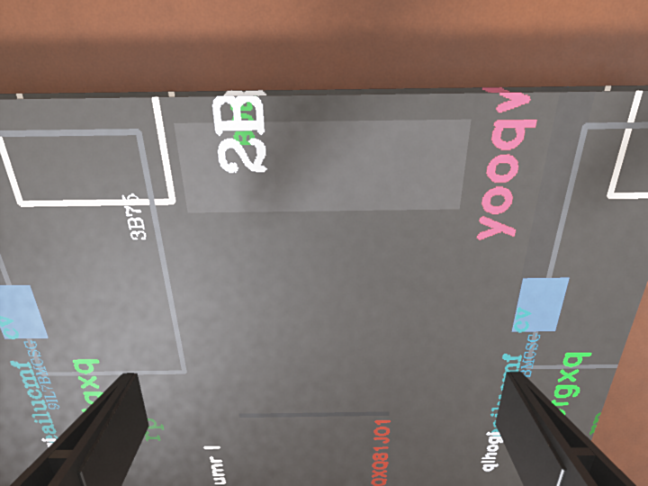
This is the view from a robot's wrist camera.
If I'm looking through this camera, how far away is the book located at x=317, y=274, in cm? Roughly 13.8 centimeters.
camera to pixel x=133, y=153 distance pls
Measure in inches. Maybe 4.8 inches.
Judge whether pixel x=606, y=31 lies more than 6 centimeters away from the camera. Yes.
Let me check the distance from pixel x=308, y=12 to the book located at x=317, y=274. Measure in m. Somewhere around 0.076 meters.
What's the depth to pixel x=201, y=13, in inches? Estimated at 4.7 inches.
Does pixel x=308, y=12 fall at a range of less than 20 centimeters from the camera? Yes.
